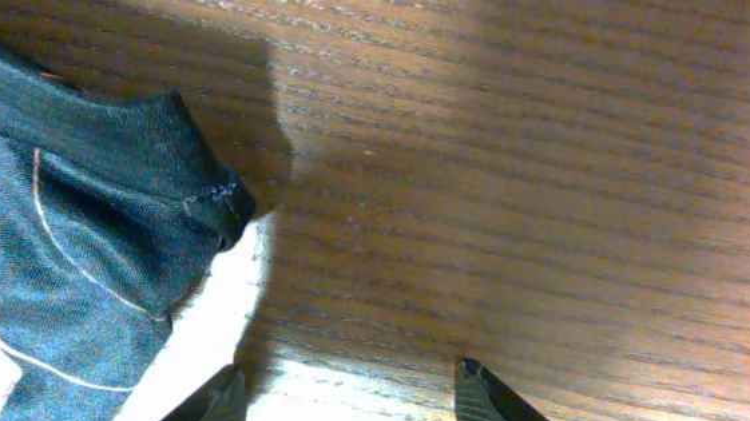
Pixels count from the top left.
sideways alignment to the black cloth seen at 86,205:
left 49mm
